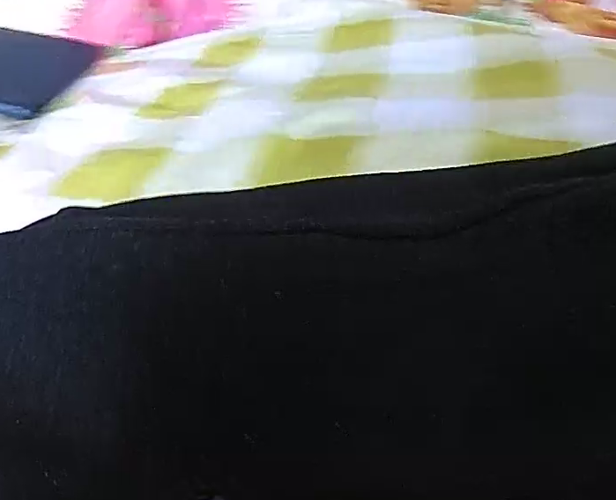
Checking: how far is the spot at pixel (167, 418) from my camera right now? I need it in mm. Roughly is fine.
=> approx. 161mm
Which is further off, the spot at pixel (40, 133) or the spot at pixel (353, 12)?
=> the spot at pixel (353, 12)
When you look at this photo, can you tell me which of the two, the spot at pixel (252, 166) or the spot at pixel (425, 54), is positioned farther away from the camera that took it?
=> the spot at pixel (425, 54)
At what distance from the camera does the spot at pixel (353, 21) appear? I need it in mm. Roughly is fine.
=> approx. 540mm
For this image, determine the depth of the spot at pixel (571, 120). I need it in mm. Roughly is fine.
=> approx. 345mm
